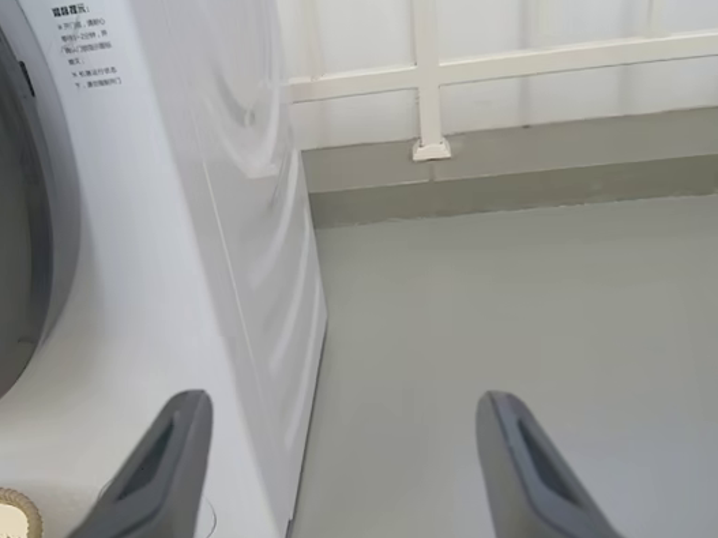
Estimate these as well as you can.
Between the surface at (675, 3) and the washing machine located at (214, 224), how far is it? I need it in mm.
1054 millimeters
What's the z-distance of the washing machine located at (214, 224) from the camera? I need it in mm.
490 millimeters
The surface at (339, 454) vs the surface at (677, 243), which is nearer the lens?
The surface at (339, 454)
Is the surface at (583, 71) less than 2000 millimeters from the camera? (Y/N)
Y
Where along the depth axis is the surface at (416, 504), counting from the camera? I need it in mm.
664 millimeters
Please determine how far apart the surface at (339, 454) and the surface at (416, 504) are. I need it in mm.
113 millimeters
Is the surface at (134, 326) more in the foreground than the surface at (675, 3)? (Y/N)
Y
